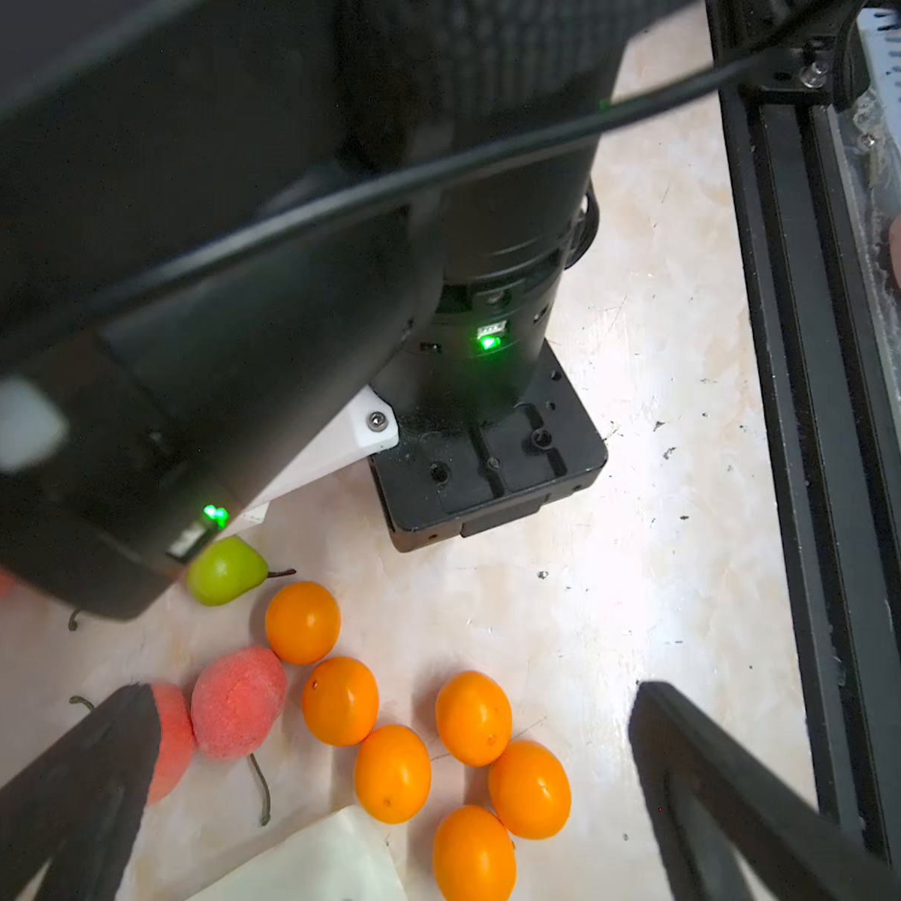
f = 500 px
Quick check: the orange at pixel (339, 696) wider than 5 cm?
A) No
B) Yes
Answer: A
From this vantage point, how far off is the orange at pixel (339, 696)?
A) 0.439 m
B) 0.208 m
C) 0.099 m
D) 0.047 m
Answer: B
